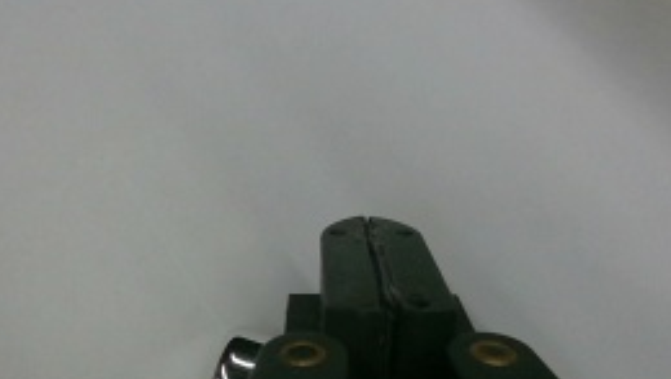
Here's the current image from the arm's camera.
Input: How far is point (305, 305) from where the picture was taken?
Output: 8.8 centimeters from the camera.
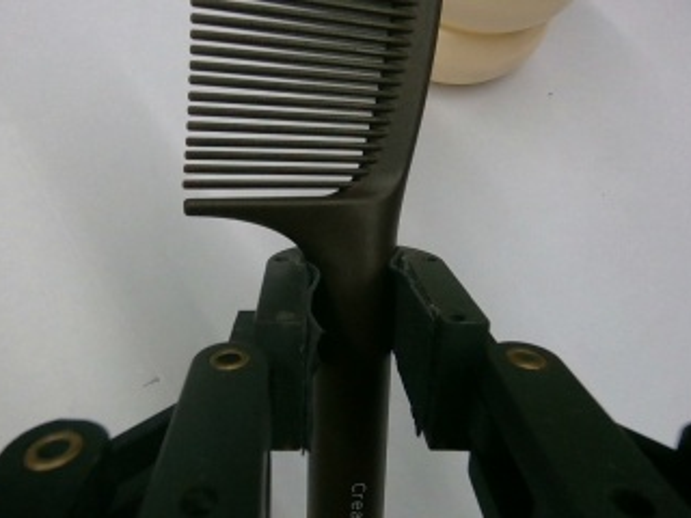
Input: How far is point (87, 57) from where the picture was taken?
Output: 19.9 centimeters from the camera.
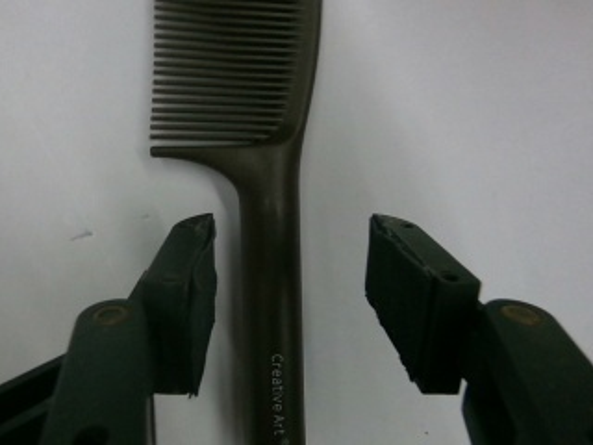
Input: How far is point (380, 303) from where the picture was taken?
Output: 9.4 centimeters from the camera.
